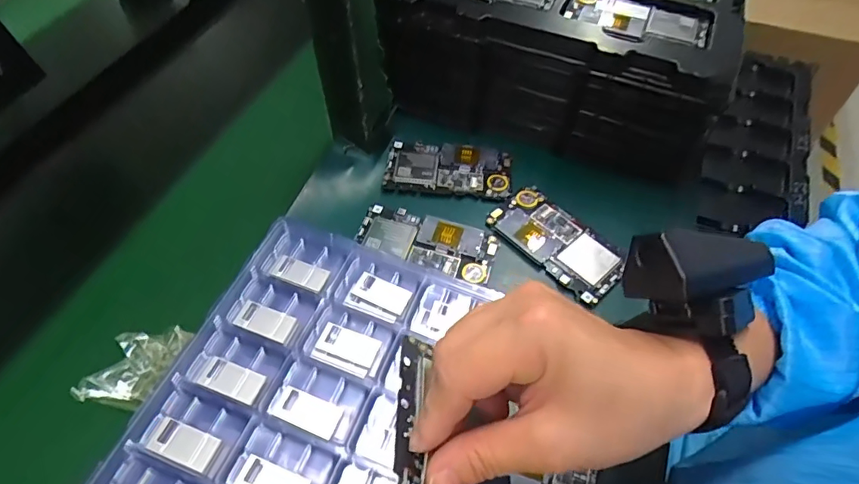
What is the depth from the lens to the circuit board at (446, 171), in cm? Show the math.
Edges: (385, 166), (511, 178)
Physical size across the line of sight ~ 12.6 cm
Apparent size = sqrt((511 - 385)**2 + (178 - 166)**2) = 127 px
Focal length ~ 500 px
Distance = focal length * physical size / apparent size = 500 * 12.6 / 127 = 49.6 cm
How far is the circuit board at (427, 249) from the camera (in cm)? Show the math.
Edges: (364, 216), (493, 262)
Physical size across the line of sight ~ 12.3 cm
Apparent size = sqrt((493 - 364)**2 + (262 - 216)**2) = 137 px
Distance = focal length * physical size / apparent size = 500 * 12.3 / 137 = 44.9 cm
